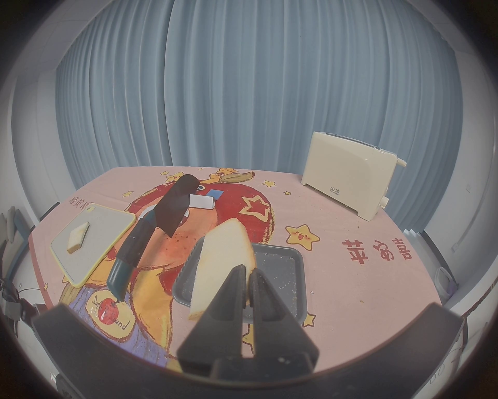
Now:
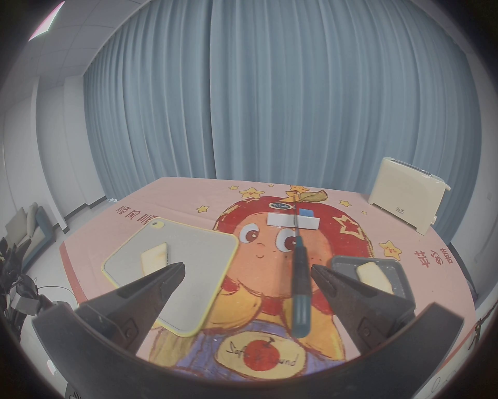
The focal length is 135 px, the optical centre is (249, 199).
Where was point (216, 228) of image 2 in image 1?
[127, 209]
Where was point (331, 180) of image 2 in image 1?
[289, 165]
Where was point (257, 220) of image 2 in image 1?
hidden
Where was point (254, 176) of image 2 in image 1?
[211, 161]
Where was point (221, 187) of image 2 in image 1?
[154, 173]
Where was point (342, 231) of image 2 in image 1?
[243, 211]
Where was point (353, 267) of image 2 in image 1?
hidden
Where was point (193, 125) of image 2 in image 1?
[149, 114]
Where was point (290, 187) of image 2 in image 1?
[218, 170]
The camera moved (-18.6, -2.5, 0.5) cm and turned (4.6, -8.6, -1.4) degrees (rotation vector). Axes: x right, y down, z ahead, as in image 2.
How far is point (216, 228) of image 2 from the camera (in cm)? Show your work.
In image 1: (127, 209)
Lens distortion: too large to triangulate
Depth by eye: about 29.7 cm
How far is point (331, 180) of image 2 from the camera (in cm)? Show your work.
In image 1: (289, 165)
Lens distortion: too large to triangulate
Depth by eye: about 89.8 cm
